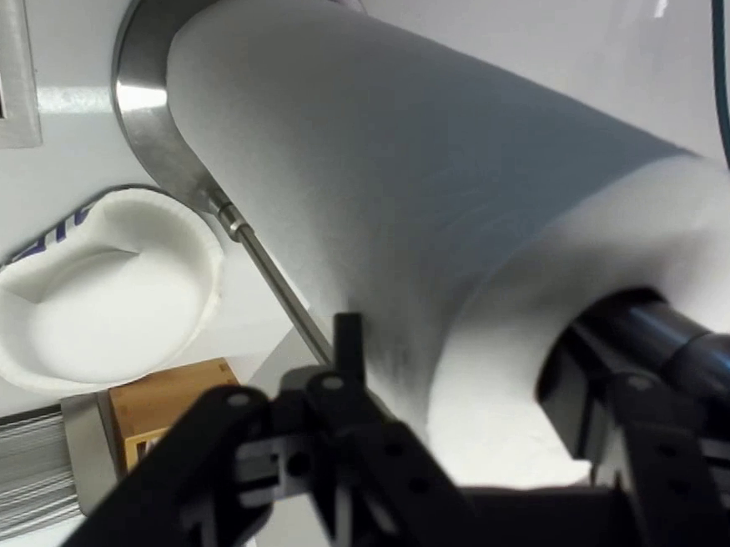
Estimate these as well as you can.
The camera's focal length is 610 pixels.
Operator: What's the spatial distance between the folded paper bowl @ (111, 317) and pixel (206, 186)? Give it in cm. A rough figure will do. Leave out the unit.
Robot: 10
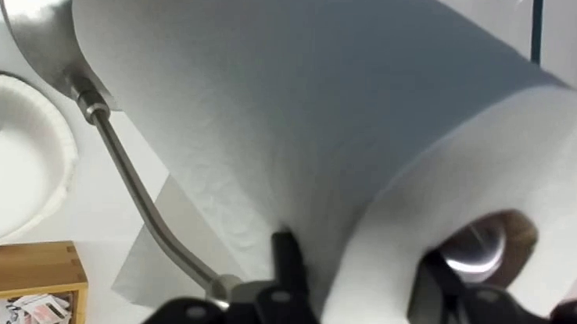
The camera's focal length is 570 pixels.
Operator: What's the spatial distance between pixel (521, 119) and pixel (448, 213)? Give it in cm. A rough figure will do. Leave out the unit.
Robot: 3
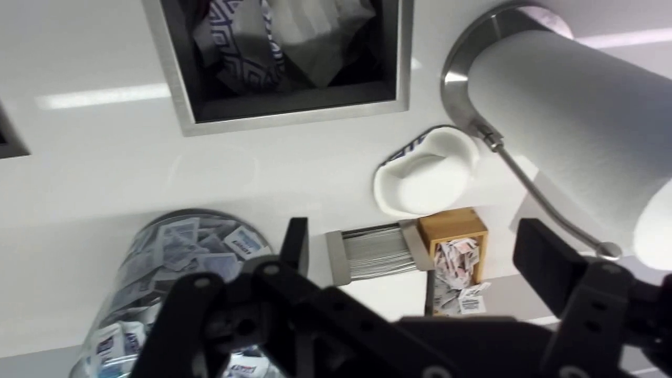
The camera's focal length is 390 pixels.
Operator: What's the spatial distance between pixel (495, 34) and the napkin holder @ (337, 258)? Give it in cm. A rough figure will do. Leave out the unit.
Robot: 35
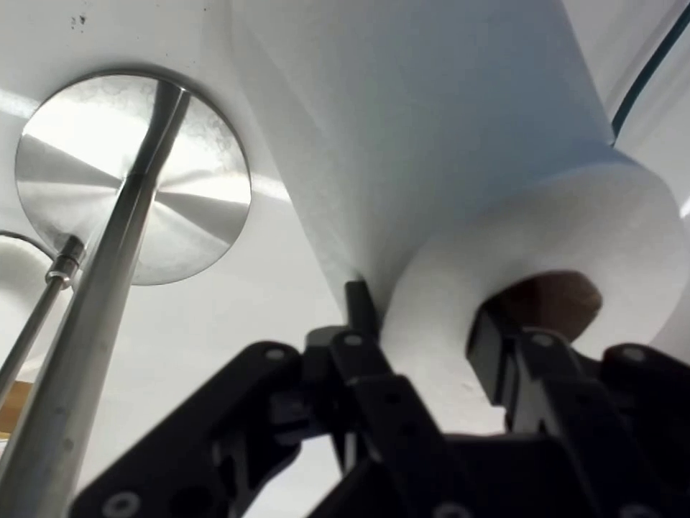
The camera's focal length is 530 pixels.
Operator: What's the spatial distance between pixel (403, 212) and the core @ (553, 306)? Give it in cm. A rough figure will do. Leave out the unit.
Robot: 5
